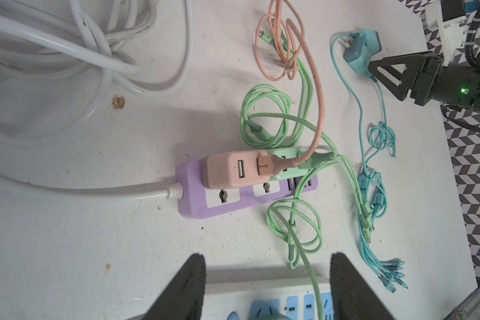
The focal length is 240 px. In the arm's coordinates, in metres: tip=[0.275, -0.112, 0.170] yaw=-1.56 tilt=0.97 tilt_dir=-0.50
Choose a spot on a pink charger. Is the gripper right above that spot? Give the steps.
Pink charger: pixel (230, 171)
Going straight down, the gripper lands at: (158, 241)
Offset right in the image ≈ 0.027 m
Offset up in the image ≈ 0.049 m
Image right, in the arm's axes = (cos(yaw), sin(yaw)) = (cos(-1.56), sin(-1.56)) = (0.011, -1.000)
Image up, in the arm's axes = (-sin(yaw), cos(yaw)) = (1.000, 0.011)
Move = offset right × image right + offset up × image up = 0.027 × (0.011, -1.000) + 0.049 × (1.000, 0.011) = (0.049, -0.026) m
Goal = tip + move = (0.275, -0.112) + (0.049, -0.026) = (0.324, -0.138) m
Length of the move = √(0.049² + (-0.026)²) = 0.055 m
Lined up (within 0.02 m)? 0.055 ≥ 0.02, so no
